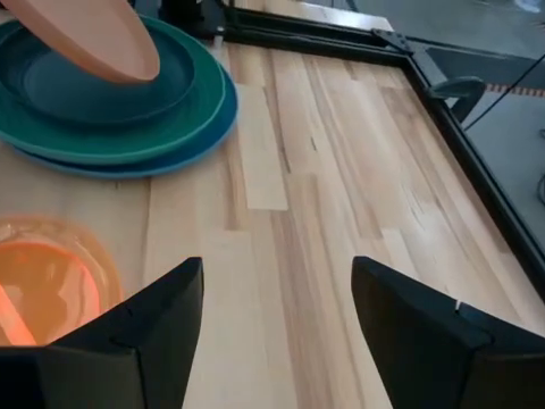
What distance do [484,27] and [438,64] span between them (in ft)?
3.625

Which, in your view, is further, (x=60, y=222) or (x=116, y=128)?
(x=116, y=128)

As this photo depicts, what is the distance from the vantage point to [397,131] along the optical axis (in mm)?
509

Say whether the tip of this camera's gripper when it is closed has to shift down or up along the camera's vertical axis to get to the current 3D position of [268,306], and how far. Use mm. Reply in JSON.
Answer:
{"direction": "down", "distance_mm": 65}

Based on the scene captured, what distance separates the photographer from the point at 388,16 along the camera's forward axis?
2.939 meters

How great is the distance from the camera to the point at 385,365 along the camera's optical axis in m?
0.088

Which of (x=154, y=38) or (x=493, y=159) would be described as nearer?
(x=154, y=38)

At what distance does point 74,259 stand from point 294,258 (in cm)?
18.6

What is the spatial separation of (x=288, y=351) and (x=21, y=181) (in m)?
0.272

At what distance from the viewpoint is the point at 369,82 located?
1.874 ft

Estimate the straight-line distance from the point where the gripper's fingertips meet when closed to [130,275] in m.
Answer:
0.215

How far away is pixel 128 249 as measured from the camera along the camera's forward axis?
0.298 metres

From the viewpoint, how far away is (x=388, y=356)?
8.6 cm

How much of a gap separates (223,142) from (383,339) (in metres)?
0.343

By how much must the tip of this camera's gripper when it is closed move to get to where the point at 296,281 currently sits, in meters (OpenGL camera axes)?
(0.017, -0.048, -0.215)

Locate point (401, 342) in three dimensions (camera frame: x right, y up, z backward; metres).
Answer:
(0.028, -0.030, -0.081)

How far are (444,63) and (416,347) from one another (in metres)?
3.038

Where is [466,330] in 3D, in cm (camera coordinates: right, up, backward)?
(3.3, -2.2, -6.5)

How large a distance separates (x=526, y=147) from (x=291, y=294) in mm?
2436

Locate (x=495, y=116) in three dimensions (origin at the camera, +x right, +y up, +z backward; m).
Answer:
(1.383, 0.547, -2.359)

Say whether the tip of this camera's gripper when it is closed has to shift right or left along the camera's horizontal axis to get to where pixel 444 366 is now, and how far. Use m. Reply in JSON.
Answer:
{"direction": "right", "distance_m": 0.027}

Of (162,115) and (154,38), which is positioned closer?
(162,115)

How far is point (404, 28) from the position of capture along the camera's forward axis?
9.440 ft

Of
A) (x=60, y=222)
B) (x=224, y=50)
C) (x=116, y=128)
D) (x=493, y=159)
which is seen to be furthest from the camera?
(x=493, y=159)

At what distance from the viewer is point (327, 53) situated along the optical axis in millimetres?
582

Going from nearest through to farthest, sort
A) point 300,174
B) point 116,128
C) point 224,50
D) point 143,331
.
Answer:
point 143,331
point 116,128
point 300,174
point 224,50

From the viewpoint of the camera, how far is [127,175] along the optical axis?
0.324 metres
